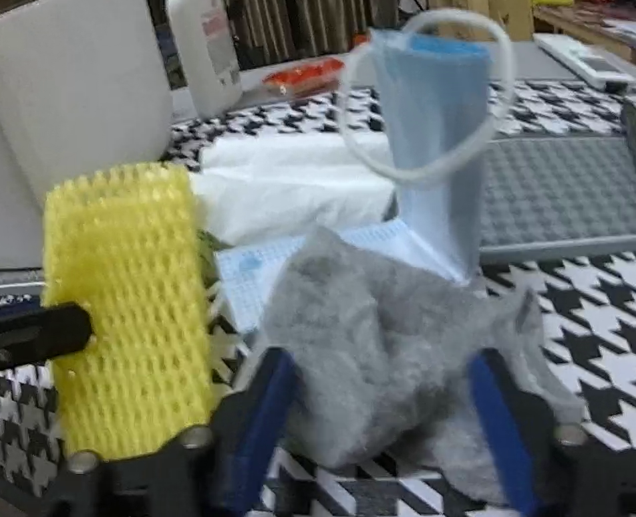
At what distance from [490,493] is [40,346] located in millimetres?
136

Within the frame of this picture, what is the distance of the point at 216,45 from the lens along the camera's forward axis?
1.098ft

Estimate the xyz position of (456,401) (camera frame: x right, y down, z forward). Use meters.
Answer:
(0.036, 0.039, 0.101)

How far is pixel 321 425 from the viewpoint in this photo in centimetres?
11.0

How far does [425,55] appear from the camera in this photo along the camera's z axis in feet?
0.311

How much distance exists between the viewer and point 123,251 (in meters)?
0.133

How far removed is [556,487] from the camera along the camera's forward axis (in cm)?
5.6

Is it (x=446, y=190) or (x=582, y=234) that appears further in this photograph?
(x=582, y=234)

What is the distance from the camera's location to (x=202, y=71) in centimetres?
34.9

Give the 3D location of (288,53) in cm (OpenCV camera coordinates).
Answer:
(-32.4, -189.8, 348.6)

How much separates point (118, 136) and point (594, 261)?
0.278 meters

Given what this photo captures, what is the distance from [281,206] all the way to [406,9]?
10.169ft

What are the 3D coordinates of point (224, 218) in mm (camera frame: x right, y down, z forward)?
(-40, -17, 173)

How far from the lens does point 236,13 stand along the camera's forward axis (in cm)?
246.9

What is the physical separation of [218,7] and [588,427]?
15.60 inches

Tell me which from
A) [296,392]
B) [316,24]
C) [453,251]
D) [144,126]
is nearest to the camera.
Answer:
[296,392]

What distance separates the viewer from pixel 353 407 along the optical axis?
102 millimetres

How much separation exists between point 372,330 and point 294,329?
0.027m

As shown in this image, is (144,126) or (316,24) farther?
(316,24)

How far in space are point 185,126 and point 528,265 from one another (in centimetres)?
34.8

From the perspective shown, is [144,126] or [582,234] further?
[144,126]

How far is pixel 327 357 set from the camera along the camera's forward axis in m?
0.113

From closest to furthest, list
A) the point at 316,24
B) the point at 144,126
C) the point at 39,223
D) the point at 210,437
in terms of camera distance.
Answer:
the point at 210,437 → the point at 39,223 → the point at 144,126 → the point at 316,24
